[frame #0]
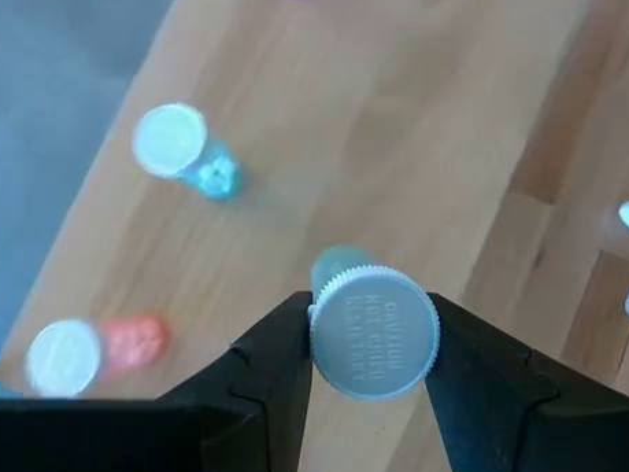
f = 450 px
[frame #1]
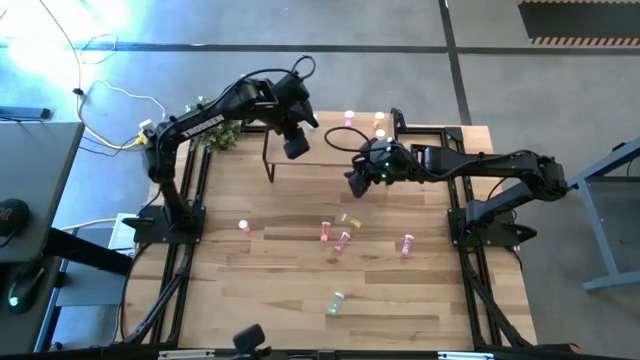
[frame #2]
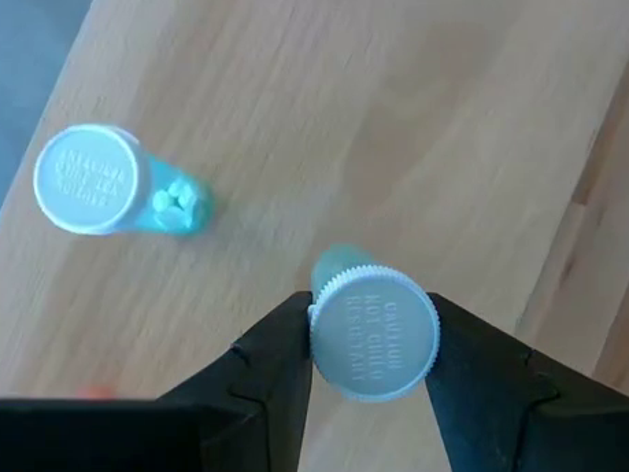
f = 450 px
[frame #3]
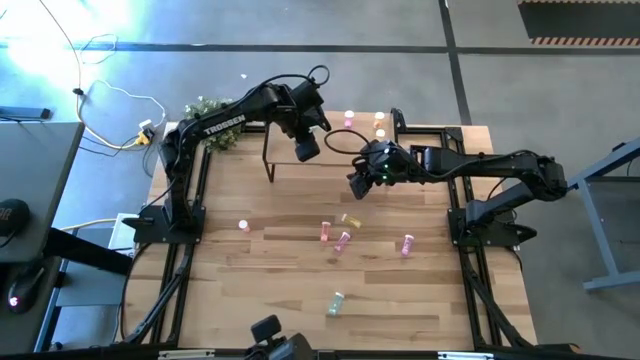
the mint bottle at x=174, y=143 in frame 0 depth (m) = 0.163
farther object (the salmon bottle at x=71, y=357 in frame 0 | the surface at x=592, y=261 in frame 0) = surface at x=592, y=261 in frame 0
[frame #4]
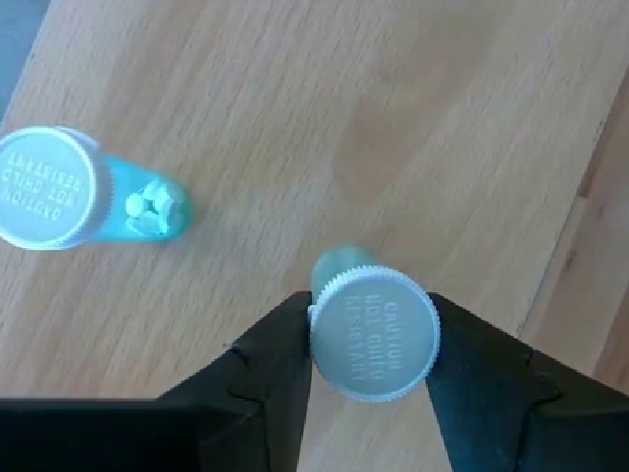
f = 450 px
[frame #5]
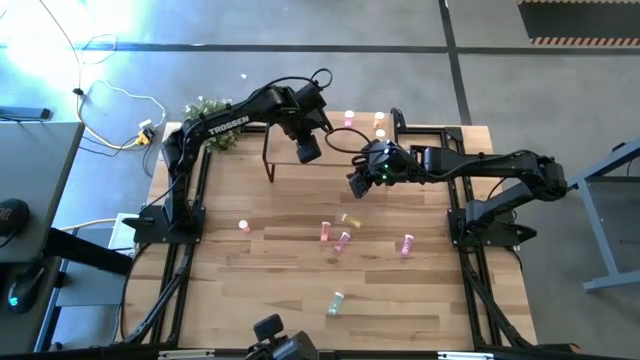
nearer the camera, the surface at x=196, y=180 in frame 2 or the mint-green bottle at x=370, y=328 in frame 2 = mint-green bottle at x=370, y=328 in frame 2
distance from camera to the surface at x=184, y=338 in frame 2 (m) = 0.165
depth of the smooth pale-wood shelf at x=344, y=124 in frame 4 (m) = 0.149
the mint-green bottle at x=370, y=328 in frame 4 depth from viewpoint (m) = 0.088
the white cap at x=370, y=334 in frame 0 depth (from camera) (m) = 0.089
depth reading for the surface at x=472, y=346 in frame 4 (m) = 0.075
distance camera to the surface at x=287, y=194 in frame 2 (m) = 0.162
